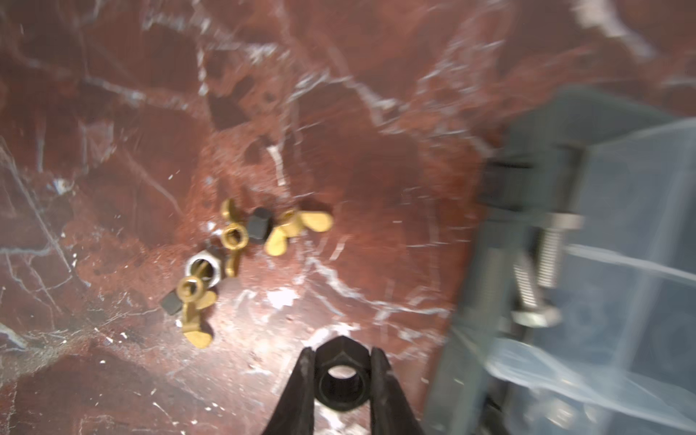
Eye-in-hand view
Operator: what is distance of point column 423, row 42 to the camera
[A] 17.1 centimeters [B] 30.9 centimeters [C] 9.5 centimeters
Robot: A
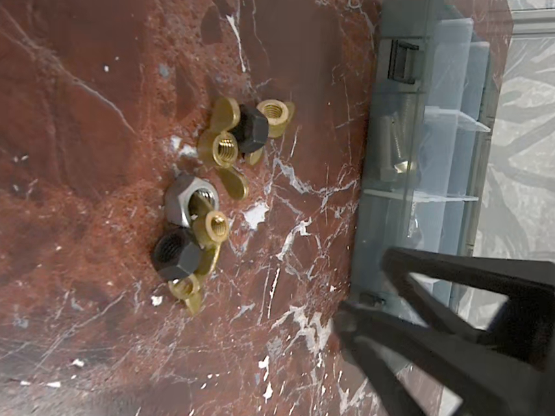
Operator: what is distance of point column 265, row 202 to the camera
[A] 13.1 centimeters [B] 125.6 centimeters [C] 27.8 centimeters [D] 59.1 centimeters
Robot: C
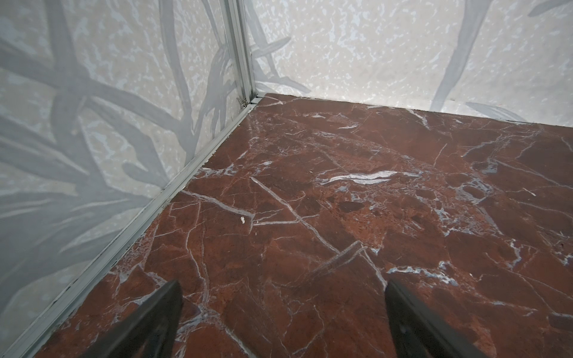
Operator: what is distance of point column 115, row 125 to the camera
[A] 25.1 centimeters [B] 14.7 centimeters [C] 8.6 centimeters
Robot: A
